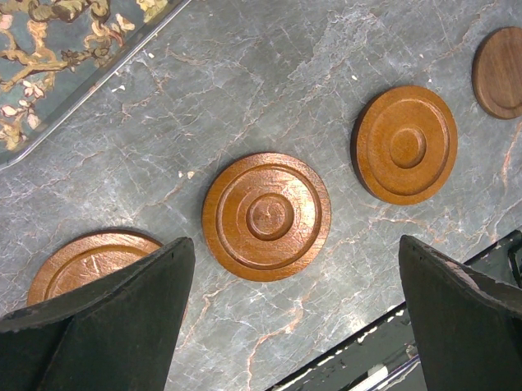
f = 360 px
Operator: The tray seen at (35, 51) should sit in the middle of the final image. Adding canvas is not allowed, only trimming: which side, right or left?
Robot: right
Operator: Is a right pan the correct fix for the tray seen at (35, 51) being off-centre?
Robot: no
